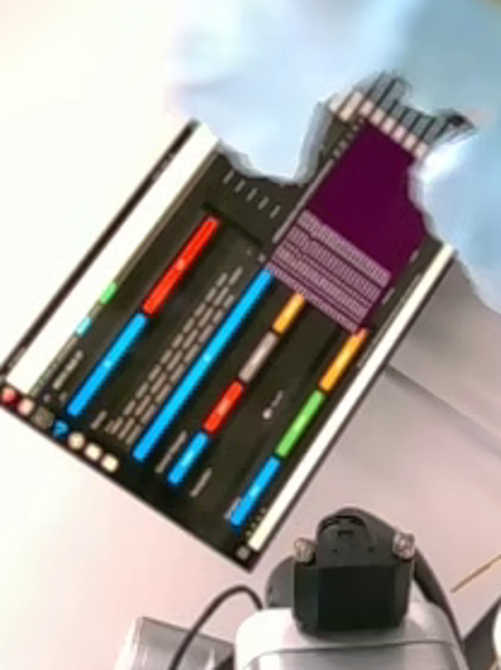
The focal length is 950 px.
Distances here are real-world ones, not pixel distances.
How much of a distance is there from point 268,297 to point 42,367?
1.596 feet

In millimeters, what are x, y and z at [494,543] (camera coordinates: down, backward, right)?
(567, -2507, 665)

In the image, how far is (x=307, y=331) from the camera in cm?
203.1

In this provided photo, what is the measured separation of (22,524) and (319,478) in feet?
2.611

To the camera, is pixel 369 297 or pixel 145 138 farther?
pixel 145 138

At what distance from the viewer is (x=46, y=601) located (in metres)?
2.614

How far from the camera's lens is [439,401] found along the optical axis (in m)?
2.384

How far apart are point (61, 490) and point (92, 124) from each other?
3.092 ft

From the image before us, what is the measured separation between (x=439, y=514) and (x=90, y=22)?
4.910 ft

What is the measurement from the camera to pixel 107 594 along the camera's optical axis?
259.8 cm

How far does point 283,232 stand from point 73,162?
594 millimetres

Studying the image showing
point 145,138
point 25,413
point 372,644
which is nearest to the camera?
point 372,644

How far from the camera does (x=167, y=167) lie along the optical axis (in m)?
2.026

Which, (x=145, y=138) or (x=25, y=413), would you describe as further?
(x=145, y=138)

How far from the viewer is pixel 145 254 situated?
2.003 m

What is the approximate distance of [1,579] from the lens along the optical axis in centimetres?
260.3

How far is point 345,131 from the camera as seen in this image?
2.079m

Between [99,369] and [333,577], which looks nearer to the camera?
[333,577]

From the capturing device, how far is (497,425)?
2.362 meters

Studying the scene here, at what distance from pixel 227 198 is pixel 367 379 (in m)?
0.485

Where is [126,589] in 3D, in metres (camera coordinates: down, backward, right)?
(0.693, -2.594, -0.335)

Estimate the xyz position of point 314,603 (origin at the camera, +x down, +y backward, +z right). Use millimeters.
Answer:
(49, -172, 12)

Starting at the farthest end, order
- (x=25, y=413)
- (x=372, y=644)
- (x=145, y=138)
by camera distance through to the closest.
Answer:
1. (x=145, y=138)
2. (x=25, y=413)
3. (x=372, y=644)
